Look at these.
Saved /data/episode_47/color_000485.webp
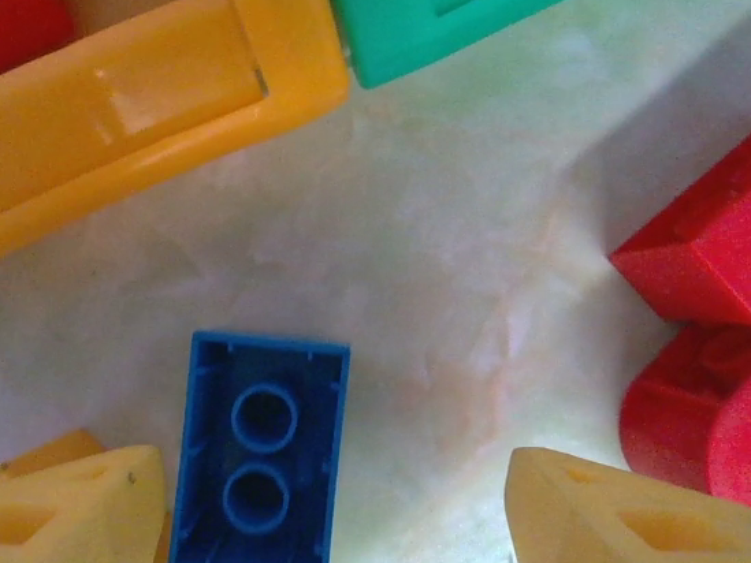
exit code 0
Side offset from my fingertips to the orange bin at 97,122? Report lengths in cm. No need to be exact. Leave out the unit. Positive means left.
4

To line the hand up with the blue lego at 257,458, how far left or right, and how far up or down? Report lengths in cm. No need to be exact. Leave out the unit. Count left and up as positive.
2, -2

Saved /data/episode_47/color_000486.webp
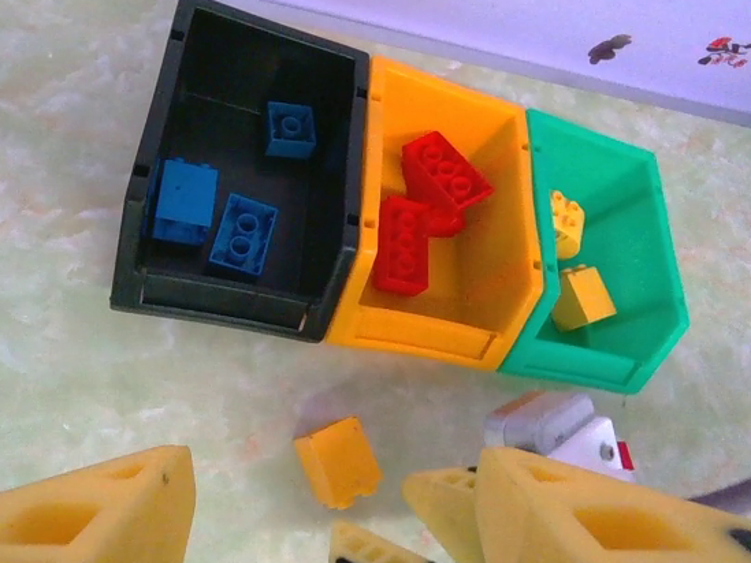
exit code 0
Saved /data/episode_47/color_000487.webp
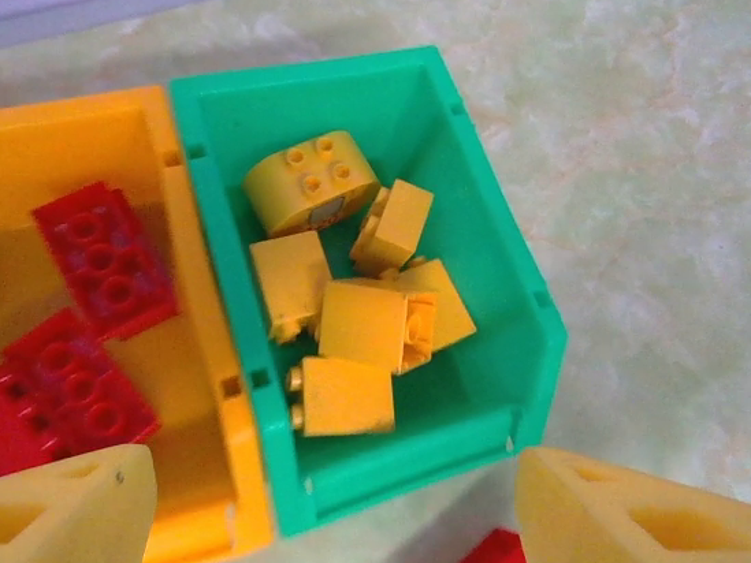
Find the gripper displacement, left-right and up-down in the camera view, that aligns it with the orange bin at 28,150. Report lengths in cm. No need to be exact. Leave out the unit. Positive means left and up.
12, 1

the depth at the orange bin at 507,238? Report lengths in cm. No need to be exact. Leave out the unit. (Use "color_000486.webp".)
35

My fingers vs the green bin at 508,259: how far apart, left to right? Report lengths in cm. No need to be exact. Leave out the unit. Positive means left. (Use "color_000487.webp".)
-7

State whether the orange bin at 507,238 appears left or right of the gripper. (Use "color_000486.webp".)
right

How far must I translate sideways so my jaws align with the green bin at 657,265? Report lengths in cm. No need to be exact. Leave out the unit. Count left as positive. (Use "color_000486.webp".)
-23

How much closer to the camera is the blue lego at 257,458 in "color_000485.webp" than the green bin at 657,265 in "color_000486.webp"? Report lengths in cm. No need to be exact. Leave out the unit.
27

